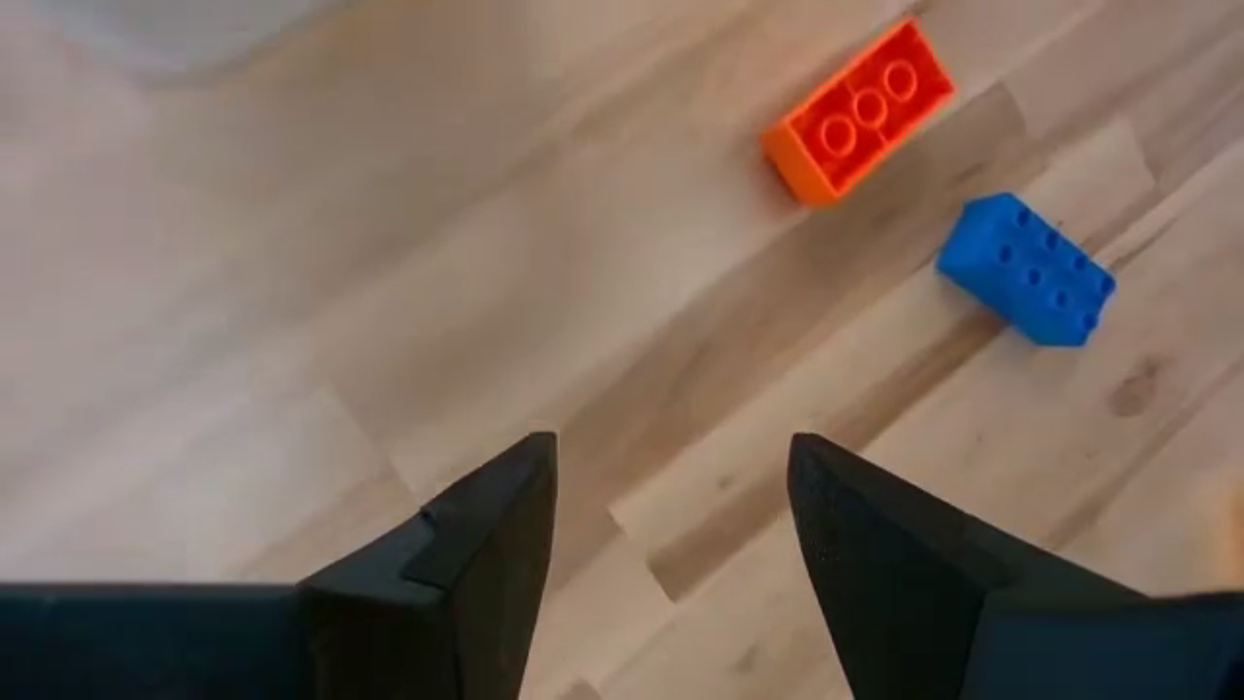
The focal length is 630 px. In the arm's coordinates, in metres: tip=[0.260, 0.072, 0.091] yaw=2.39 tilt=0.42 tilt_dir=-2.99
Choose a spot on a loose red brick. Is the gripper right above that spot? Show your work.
Loose red brick: at (858, 111)
Going straight down, the gripper lands at: (572, 406)
Offset right in the image ≈ 0.098 m
Offset up in the image ≈ 0.103 m
Image right, in the arm's axes = (cos(yaw), sin(yaw)) = (cos(2.39), sin(2.39)) = (-0.731, 0.683)
Image up, in the arm's axes = (-sin(yaw), cos(yaw)) = (-0.683, -0.731)
Move = offset right · image right + offset up · image up = 0.098 · (-0.731, 0.683) + 0.103 · (-0.683, -0.731) = (-0.142, -0.008) m
Target = tip + move = (0.260, 0.072) + (-0.142, -0.008) = (0.118, 0.064) m
Length of the move = √((-0.142)² + (-0.008)²) = 0.142 m
Lined up (within 0.02 m)? 0.142 ≥ 0.02, so no
